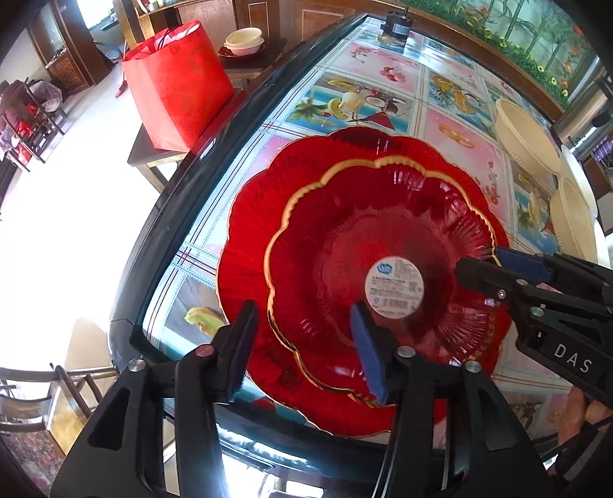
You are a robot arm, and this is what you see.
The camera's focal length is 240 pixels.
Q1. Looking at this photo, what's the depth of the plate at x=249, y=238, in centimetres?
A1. 12.6 cm

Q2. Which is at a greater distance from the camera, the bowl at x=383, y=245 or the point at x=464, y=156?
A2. the point at x=464, y=156

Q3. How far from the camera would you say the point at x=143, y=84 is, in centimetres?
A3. 30.5 cm

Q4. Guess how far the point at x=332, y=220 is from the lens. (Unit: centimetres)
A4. 15.1 cm

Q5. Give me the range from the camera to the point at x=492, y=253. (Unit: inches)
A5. 5.0 in

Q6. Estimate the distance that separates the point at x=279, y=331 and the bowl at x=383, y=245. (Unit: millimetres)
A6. 89 mm

